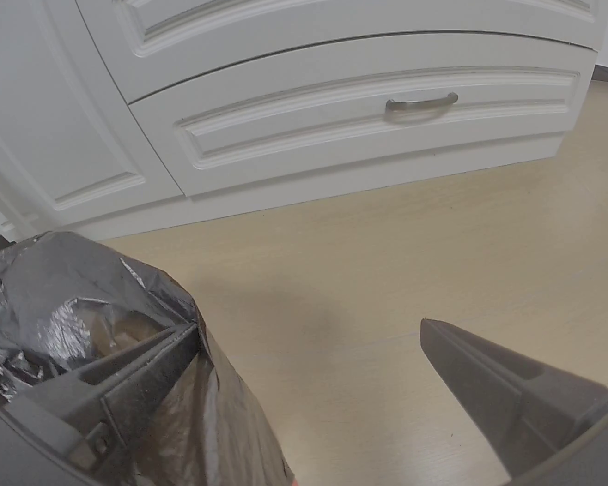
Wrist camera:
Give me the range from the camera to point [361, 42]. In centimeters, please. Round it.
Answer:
21 centimeters
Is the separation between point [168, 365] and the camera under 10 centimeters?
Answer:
yes
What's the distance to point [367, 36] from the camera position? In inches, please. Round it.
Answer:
8 inches
